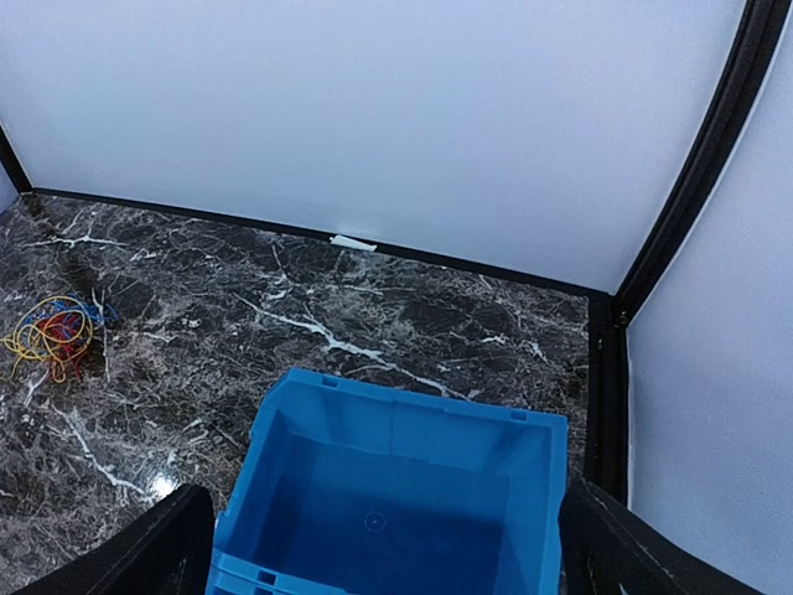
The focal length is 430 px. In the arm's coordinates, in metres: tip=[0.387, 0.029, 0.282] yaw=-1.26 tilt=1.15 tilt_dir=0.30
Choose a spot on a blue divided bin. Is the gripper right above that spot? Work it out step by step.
Blue divided bin: pixel (376, 490)
Going straight down, the gripper lands at: (380, 575)
Error right in the picture ≈ -0.004 m
Error up in the picture ≈ 0.077 m
Picture right, in the arm's axes = (cos(yaw), sin(yaw)) = (cos(-1.26), sin(-1.26)) = (0.306, -0.952)
Picture up, in the arm's axes = (-sin(yaw), cos(yaw)) = (0.952, 0.306)
Move = error right * picture right + error up * picture up = -0.004 * (0.306, -0.952) + 0.077 * (0.952, 0.306) = (0.072, 0.027) m
New position = tip + move = (0.387, 0.029) + (0.072, 0.027) = (0.459, 0.056) m
Distance to move = sqrt(0.072^2 + 0.027^2) = 0.077 m
Lined up (within 0.02 m)? 0.077 >= 0.02, so no
